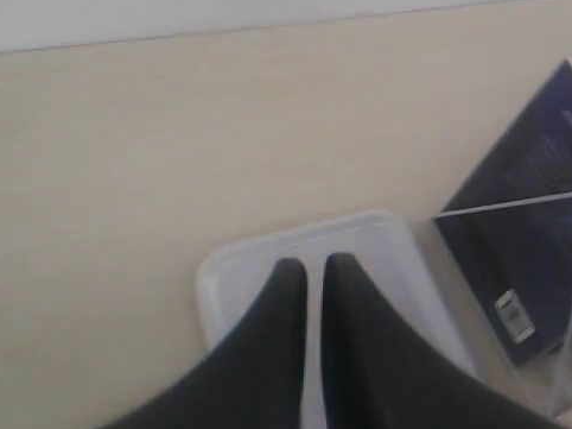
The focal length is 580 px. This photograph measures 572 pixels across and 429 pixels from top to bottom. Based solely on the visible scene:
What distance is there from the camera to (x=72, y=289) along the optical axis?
47.8cm

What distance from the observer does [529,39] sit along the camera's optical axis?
28.70 inches

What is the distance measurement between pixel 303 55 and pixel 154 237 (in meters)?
0.284

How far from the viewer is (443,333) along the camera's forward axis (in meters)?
0.494

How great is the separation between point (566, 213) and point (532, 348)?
127 mm

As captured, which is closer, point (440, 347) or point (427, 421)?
point (427, 421)

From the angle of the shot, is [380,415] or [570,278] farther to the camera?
[570,278]

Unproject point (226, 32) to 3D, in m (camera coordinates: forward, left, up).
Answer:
(0.665, 0.069, 0.210)

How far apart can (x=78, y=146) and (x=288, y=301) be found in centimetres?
50.4

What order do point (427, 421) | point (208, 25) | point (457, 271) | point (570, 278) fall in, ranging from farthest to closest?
1. point (208, 25)
2. point (457, 271)
3. point (570, 278)
4. point (427, 421)

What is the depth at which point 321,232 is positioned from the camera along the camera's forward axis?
0.531 m

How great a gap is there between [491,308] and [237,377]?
0.465 m

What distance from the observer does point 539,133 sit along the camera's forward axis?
1.310 ft

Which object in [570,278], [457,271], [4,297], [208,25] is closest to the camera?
[570,278]

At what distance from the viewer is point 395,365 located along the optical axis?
0.076 m

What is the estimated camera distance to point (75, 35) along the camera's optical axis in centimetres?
60.4

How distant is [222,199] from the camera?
1.774ft

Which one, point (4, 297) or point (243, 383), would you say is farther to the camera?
point (4, 297)

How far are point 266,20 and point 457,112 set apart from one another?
0.794 ft

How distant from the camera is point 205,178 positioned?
0.551 m

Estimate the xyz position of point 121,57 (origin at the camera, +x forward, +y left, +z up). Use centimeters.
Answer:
(62.5, 17.5, 16.8)

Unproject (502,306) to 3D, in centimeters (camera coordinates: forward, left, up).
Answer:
(48.3, -17.9, -7.5)

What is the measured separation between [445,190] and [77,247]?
0.345 metres
